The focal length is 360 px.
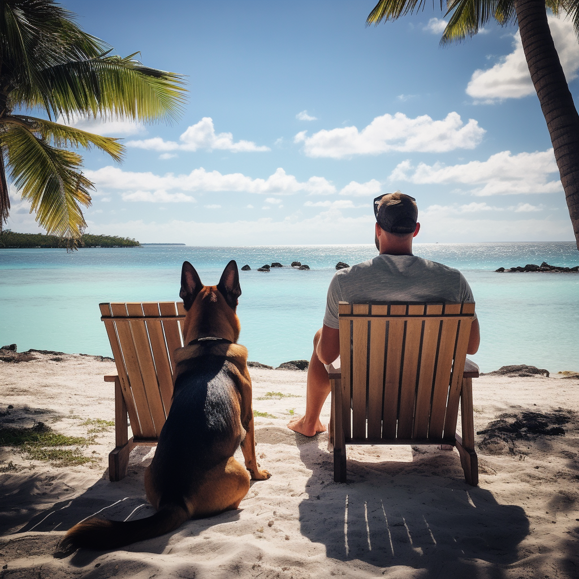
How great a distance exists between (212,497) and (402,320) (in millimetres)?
1562

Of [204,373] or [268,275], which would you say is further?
[268,275]

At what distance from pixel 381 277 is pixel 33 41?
19.0 ft

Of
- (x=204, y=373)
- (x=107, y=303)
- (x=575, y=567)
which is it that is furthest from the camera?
(x=107, y=303)

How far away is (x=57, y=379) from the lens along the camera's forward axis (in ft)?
18.3

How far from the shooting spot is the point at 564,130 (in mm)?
3318

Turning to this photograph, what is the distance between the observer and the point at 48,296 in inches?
791

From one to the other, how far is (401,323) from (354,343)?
1.12ft

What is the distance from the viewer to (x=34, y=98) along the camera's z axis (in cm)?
631

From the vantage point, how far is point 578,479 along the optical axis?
8.04 ft

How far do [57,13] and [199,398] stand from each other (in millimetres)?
6920

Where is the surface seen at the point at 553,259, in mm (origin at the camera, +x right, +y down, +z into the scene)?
(41522, -4673, 56375)

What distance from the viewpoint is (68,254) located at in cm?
7031

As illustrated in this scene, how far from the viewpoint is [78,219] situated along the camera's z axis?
7.72 m

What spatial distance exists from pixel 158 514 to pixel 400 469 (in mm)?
1825

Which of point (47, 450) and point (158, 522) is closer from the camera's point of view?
point (158, 522)

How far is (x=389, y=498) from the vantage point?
227 centimetres

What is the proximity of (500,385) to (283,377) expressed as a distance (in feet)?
11.5

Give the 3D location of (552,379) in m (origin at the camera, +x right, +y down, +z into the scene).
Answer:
(4.21, 1.44, 5.73)

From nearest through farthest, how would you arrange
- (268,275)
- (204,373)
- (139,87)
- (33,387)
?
(204,373) → (33,387) → (139,87) → (268,275)

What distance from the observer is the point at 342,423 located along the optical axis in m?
2.58

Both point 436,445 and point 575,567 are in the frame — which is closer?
point 575,567

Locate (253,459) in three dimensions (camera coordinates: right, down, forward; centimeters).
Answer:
(-27, 125, 263)
